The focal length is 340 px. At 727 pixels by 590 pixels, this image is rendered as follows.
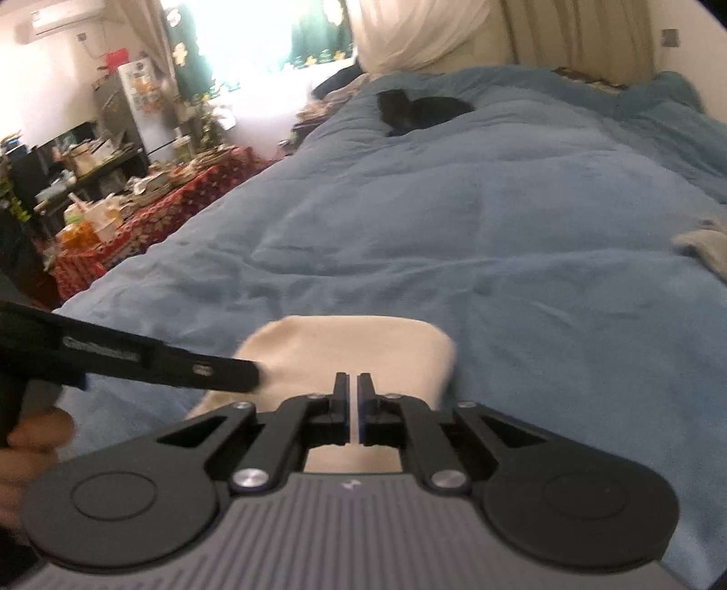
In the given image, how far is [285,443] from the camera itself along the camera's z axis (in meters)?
0.070

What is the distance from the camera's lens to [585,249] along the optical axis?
0.787ft

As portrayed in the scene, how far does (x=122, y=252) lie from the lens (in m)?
1.048

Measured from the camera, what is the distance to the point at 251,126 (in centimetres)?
222.6

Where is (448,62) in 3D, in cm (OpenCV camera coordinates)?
(49.6, -121.0, 135.8)

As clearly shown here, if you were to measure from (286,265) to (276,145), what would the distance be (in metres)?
2.215

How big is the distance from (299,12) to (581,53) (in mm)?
1598

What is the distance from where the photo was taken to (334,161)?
727mm

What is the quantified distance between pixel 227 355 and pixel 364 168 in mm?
495

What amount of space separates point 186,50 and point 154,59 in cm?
42.0

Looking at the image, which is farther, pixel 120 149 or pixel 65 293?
pixel 120 149

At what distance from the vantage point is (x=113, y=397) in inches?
9.17

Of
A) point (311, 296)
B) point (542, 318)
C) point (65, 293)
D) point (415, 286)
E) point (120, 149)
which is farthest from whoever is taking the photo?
point (120, 149)

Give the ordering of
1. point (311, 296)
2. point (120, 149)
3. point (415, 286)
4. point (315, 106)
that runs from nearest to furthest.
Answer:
1. point (415, 286)
2. point (311, 296)
3. point (315, 106)
4. point (120, 149)

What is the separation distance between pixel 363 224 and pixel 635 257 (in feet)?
1.035

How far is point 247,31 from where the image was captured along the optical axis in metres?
1.667

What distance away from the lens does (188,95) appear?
216.2cm

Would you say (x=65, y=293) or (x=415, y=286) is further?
(x=65, y=293)

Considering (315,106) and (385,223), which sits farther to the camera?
(315,106)

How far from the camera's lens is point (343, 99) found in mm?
1650

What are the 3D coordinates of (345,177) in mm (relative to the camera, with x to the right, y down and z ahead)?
(-11, -234, 618)

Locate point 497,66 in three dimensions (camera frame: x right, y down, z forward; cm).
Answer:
(61.5, -98.3, 107.6)

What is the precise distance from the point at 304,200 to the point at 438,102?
0.764 m
